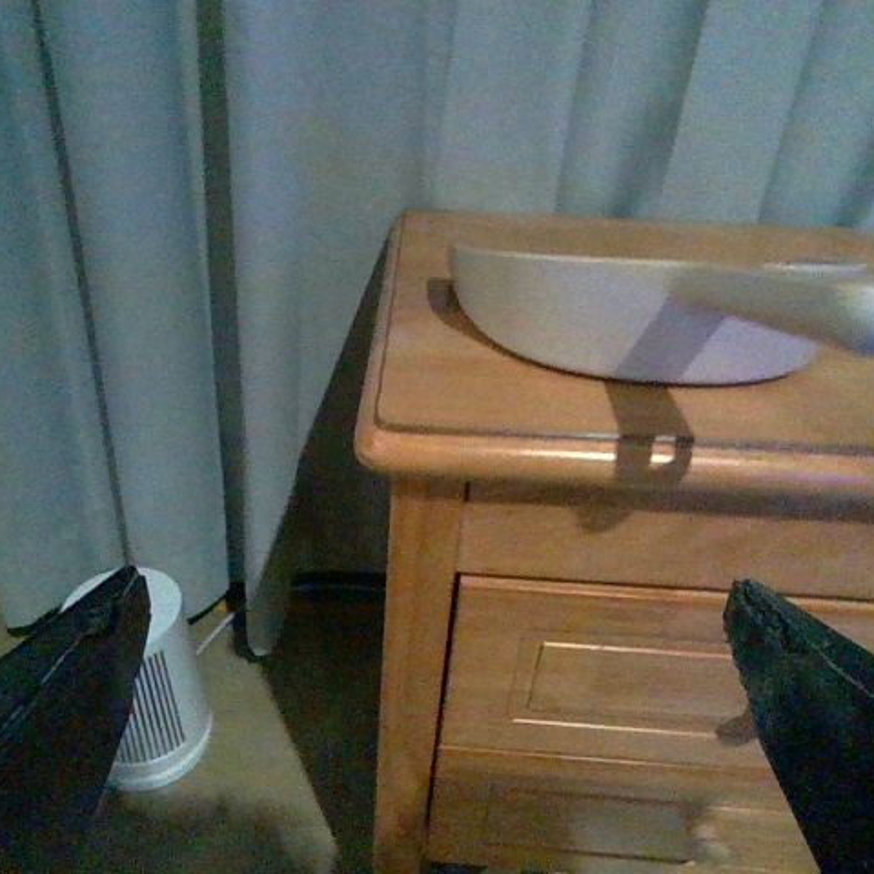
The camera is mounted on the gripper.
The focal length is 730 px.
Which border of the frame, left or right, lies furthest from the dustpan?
left
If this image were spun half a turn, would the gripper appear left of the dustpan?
no
